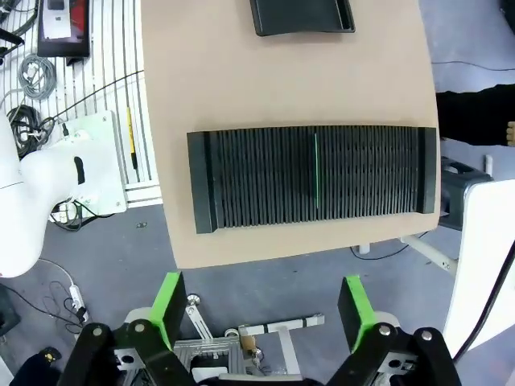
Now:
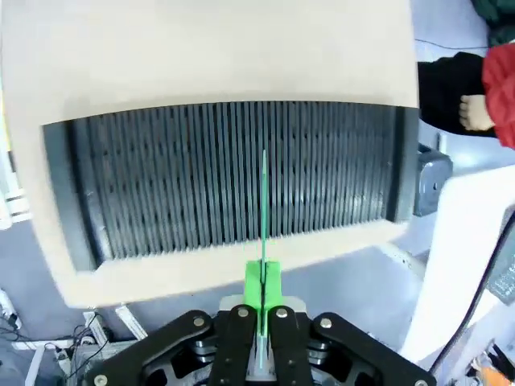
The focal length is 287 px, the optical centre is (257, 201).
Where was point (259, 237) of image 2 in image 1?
[325, 219]
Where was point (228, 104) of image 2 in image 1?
[306, 128]
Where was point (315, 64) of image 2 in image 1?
[362, 101]
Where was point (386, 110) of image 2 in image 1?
[411, 130]
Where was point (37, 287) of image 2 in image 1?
[111, 284]
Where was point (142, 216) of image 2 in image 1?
[249, 197]
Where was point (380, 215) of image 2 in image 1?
[412, 208]
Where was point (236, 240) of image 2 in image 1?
[309, 219]
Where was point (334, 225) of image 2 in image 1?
[377, 213]
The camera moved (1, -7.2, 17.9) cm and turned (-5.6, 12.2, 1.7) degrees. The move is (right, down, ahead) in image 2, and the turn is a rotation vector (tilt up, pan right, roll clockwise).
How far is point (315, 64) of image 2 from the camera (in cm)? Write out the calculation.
In image 1: (362, 101)
Lens distortion: too large to triangulate
Estimated depth ≈ 34.2 cm
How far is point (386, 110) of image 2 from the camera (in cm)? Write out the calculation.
In image 1: (411, 130)
Lens distortion: too large to triangulate
Estimated depth ≈ 36.6 cm
